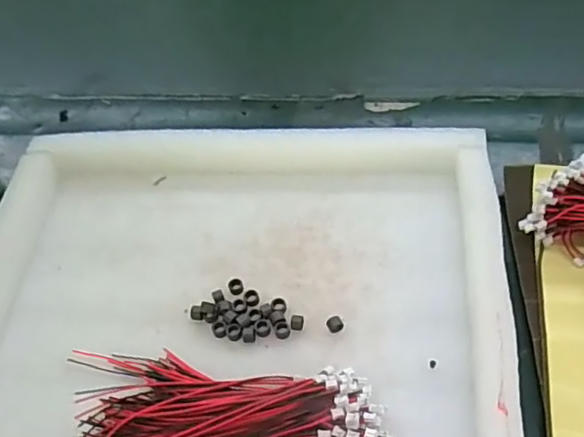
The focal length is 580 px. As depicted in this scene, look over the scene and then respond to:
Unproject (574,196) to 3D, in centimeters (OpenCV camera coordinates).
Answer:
(19.4, -1.5, 39.2)

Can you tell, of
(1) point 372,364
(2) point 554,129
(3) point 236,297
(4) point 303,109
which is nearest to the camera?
(1) point 372,364

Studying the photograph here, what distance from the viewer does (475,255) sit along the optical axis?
380mm

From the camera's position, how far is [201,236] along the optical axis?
1.441ft

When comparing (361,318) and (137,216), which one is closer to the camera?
(361,318)

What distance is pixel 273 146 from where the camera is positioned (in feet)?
1.546

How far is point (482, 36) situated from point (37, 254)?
0.587m

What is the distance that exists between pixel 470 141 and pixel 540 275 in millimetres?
110

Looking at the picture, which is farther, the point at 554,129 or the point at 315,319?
the point at 554,129

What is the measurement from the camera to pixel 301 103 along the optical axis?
0.539 meters

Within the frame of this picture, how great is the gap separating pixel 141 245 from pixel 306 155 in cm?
14.3

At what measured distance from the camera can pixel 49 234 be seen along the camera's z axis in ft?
1.449

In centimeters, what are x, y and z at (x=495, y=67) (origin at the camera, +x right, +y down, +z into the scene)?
(25.7, -18.7, 74.9)

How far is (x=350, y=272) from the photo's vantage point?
1.337 ft

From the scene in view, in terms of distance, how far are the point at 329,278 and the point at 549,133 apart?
0.768ft

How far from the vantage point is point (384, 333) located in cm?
37.1

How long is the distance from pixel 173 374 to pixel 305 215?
0.153 meters

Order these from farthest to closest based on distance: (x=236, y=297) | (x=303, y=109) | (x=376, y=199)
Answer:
(x=303, y=109), (x=376, y=199), (x=236, y=297)

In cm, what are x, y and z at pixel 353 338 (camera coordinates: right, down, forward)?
(4.0, 7.9, 37.2)

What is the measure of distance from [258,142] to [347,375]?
209 millimetres

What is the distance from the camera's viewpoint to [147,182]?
47.3 cm

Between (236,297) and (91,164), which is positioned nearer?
(236,297)

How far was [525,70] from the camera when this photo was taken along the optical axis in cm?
72.8
